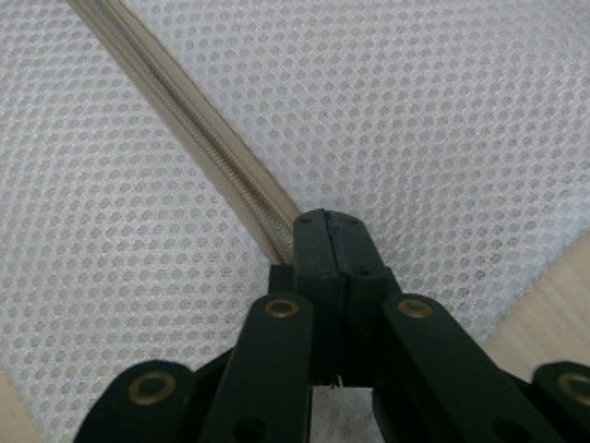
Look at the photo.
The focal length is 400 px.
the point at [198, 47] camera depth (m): 0.124
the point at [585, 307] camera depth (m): 0.109
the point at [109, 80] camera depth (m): 0.123
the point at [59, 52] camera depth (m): 0.125
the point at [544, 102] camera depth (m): 0.118
